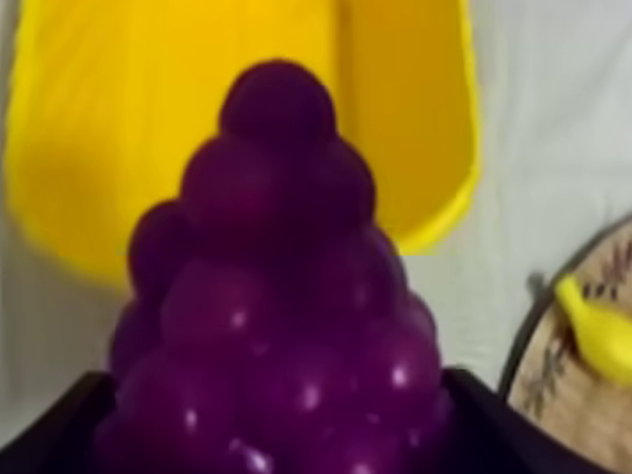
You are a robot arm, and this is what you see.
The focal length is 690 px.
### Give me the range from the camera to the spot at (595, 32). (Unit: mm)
Approximately 417 mm.

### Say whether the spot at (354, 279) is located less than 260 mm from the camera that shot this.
Yes.

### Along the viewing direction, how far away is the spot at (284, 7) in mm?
Approximately 391 mm.

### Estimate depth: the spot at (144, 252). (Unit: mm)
Approximately 116 mm.

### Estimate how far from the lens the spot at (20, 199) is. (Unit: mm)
Approximately 251 mm.

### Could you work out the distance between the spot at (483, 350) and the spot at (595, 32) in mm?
Approximately 223 mm.

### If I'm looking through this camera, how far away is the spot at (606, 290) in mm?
Approximately 383 mm.

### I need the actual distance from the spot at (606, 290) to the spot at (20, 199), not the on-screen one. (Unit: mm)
Approximately 320 mm.

